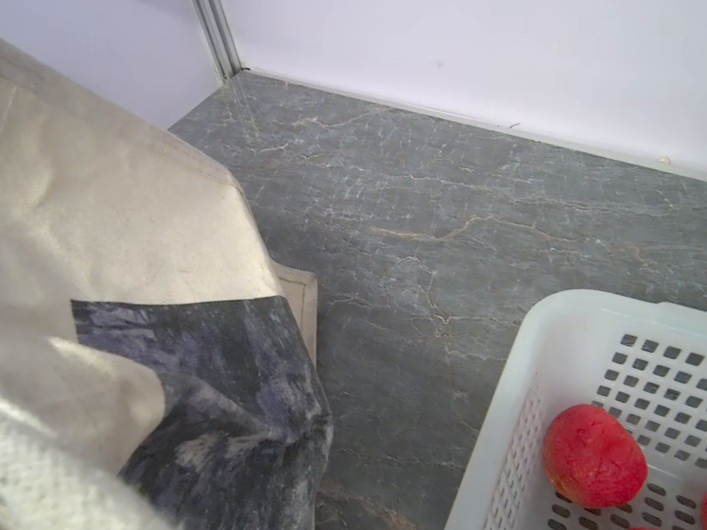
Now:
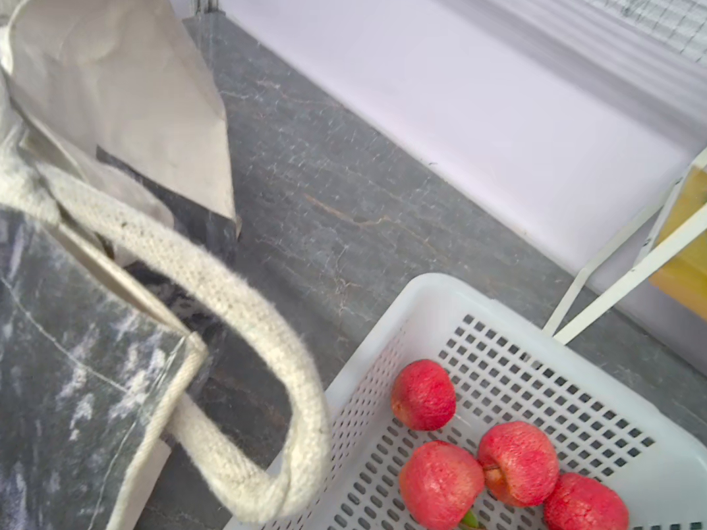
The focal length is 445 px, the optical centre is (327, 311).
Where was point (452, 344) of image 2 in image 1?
[614, 376]
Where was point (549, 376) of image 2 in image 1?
out of view
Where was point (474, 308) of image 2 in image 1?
[634, 324]
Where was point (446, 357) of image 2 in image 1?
[609, 393]
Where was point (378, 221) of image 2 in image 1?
[466, 226]
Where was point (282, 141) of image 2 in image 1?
[333, 177]
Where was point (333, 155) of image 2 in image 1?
[392, 168]
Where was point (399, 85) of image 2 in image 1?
[446, 55]
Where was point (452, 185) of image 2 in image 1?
[548, 142]
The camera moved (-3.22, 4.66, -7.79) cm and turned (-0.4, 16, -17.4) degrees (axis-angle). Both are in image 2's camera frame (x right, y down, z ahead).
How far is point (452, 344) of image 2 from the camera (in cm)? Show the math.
Same point in image 1: (614, 376)
Lens distortion: small
Without the rotation = (614, 376) rotated by (0.4, -16, 17.4) degrees = (436, 421)
Parallax in y = 421 - 344 = 77 px
Pixels from centre = 421 - 311 = 110 px
Depth = (focal length * move down - pixels from centre * move ahead) / parallax = (445 * 4.66 - 110 * (-7.79)) / 77 = (2073.7 - (-856.9)) / 77 = 2930.6 / 77 = 38.1 cm
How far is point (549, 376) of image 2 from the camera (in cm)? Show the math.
Same point in image 1: out of view, so can't triangulate
Estimated depth: about 35.5 cm
